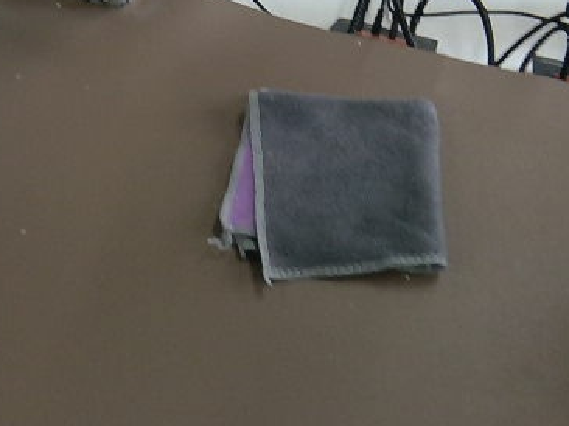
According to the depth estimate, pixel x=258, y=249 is 0.414 m from the camera.
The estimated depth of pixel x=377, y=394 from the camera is 0.381 m.
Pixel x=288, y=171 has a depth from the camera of 0.439 m.
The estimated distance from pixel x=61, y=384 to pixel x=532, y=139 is 0.321 m.
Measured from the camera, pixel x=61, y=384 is 0.375 m away.
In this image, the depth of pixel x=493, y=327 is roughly 0.402 m.
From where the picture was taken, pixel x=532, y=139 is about 0.468 m away.
